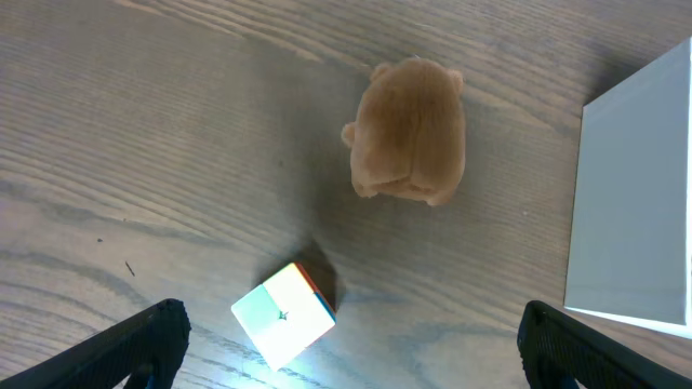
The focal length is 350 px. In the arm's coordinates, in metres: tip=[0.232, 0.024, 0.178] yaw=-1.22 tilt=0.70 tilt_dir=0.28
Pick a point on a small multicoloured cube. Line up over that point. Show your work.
Small multicoloured cube: at (284, 313)
Spot straight below the gripper: (332, 294)
Offset right in the picture ~ -0.032 m
Offset up in the picture ~ -0.011 m
Picture right, in the arm's axes = (cos(yaw), sin(yaw)) = (cos(-1.22), sin(-1.22)) = (0.344, -0.939)
Picture up, in the arm's axes = (-sin(yaw), cos(yaw)) = (0.939, 0.344)
Move = offset right * picture right + offset up * picture up = -0.032 * (0.344, -0.939) + (-0.011) * (0.939, 0.344) = (-0.021, 0.026) m
New position = tip + move = (0.232, 0.024) + (-0.021, 0.026) = (0.211, 0.050) m
Distance to move = sqrt((-0.021)**2 + 0.026**2) = 0.033 m
Lined up already (within 0.02 m)? 0.033 >= 0.02, so no
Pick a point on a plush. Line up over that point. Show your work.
Plush: at (404, 138)
Spot straight below the gripper: (332, 294)
Offset right in the picture ~ 0.043 m
Offset up in the picture ~ 0.101 m
Picture right, in the arm's axes = (cos(yaw), sin(yaw)) = (cos(-1.22), sin(-1.22)) = (0.344, -0.939)
Picture up, in the arm's axes = (-sin(yaw), cos(yaw)) = (0.939, 0.344)
Move = offset right * picture right + offset up * picture up = 0.043 * (0.344, -0.939) + 0.101 * (0.939, 0.344) = (0.110, -0.006) m
New position = tip + move = (0.232, 0.024) + (0.110, -0.006) = (0.342, 0.018) m
Distance to move = sqrt(0.110**2 + (-0.006)**2) = 0.110 m
Lined up already (within 0.02 m)? 0.110 >= 0.02, so no
